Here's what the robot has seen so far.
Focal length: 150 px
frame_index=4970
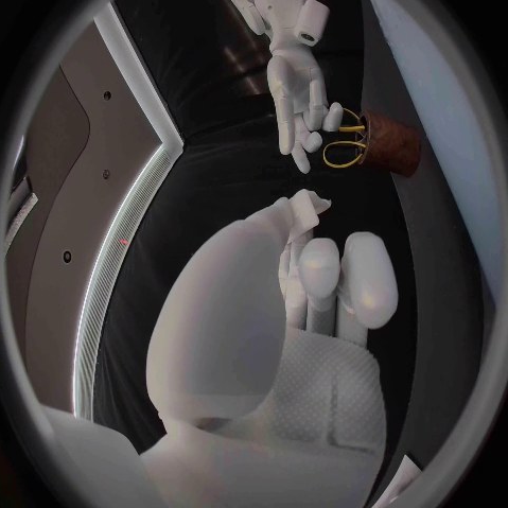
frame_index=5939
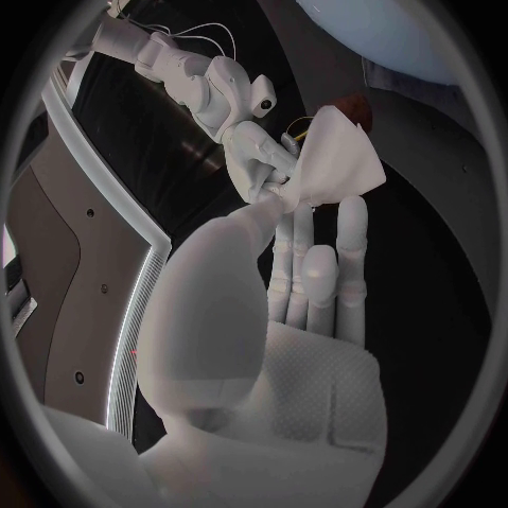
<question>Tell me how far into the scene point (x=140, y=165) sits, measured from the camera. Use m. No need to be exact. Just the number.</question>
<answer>0.97</answer>
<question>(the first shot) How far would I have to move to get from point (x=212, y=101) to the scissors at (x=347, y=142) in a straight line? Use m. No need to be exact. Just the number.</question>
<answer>1.28</answer>
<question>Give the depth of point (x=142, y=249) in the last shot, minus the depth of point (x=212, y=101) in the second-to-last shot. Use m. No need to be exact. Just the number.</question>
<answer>0.24</answer>
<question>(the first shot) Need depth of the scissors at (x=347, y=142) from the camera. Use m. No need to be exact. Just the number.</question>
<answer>0.21</answer>
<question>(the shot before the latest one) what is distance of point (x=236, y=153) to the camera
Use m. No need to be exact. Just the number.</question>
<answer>0.92</answer>
